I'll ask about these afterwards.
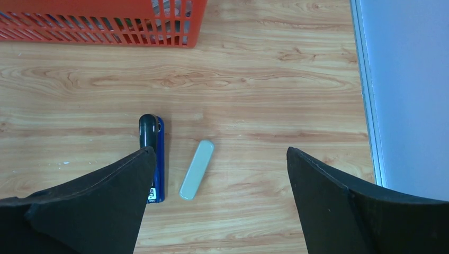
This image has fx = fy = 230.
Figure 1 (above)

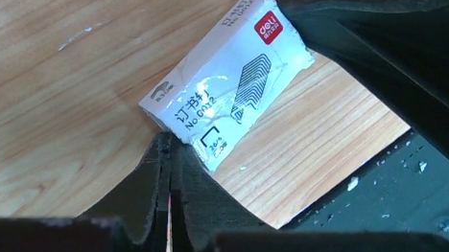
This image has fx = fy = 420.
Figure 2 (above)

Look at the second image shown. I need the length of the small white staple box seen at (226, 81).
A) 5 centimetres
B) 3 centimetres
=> A) 5 centimetres
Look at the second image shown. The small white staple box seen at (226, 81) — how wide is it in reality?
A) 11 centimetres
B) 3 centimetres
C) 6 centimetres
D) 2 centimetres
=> B) 3 centimetres
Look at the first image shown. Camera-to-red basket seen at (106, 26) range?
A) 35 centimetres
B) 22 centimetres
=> A) 35 centimetres
